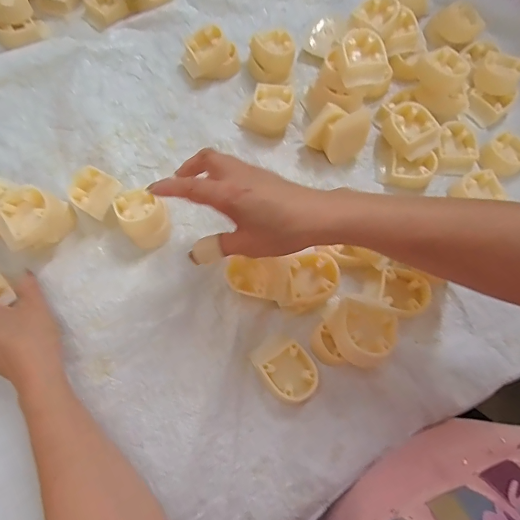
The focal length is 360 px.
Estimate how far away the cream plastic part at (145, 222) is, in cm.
38.4
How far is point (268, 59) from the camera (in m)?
0.442
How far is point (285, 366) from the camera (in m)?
0.331
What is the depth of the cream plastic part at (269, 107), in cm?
42.8
